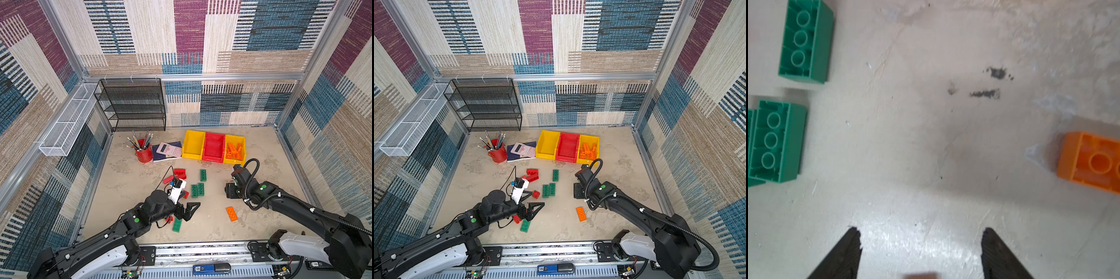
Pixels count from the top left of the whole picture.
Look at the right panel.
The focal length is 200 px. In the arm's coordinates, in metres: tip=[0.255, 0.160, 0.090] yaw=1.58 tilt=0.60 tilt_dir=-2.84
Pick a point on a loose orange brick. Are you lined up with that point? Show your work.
Loose orange brick: pixel (1111, 166)
Where the gripper would land if lowered straight down: (936, 204)
Error right in the picture ≈ 0.114 m
Error up in the picture ≈ 0.031 m
Picture right, in the arm's axes = (cos(yaw), sin(yaw)) = (cos(1.58), sin(1.58)) = (-0.009, 1.000)
Picture up, in the arm's axes = (-sin(yaw), cos(yaw)) = (-1.000, -0.009)
Move = error right * picture right + error up * picture up = 0.114 * (-0.009, 1.000) + 0.031 * (-1.000, -0.009) = (-0.032, 0.114) m
New position = tip + move = (0.255, 0.160) + (-0.032, 0.114) = (0.223, 0.274) m
Length of the move = sqrt((-0.032)^2 + 0.114^2) = 0.118 m
Lined up (within 0.02 m)? 0.118 >= 0.02, so no
